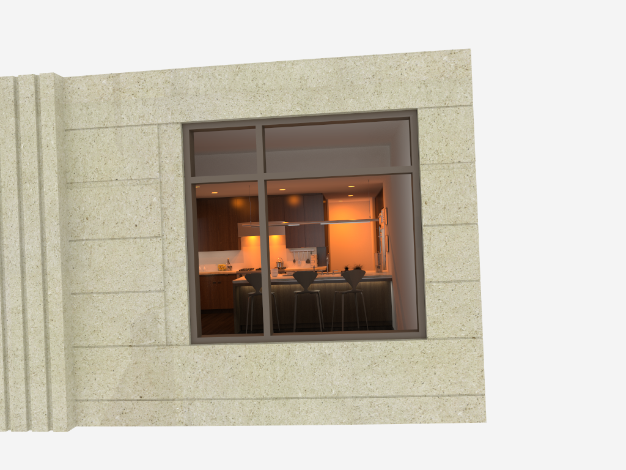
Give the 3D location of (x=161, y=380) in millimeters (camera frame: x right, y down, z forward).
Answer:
(-1495, 1441, 5358)

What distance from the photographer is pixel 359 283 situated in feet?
31.0

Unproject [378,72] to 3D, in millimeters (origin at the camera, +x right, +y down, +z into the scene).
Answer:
(621, -1547, 5168)

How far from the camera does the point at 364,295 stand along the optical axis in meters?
9.44

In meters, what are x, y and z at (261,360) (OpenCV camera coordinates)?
(-0.50, 1.21, 5.26)

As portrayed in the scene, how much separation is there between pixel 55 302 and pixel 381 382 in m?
3.26

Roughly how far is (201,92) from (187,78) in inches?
7.5

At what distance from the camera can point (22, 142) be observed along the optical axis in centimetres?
536

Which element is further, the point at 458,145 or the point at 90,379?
the point at 90,379

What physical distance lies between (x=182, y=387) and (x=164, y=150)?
7.67ft

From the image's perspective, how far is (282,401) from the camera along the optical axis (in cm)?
524

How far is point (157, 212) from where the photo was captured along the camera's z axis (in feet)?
17.6

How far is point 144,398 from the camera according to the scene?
538cm

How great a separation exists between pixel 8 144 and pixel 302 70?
2997mm

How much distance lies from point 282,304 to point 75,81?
207 inches

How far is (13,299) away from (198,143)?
10.9 ft

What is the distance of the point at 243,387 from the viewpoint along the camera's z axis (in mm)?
5277

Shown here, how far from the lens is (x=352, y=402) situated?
5.18 meters

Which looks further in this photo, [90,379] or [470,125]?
[90,379]

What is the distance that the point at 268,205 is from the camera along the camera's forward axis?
12.2m

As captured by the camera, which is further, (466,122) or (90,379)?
(90,379)
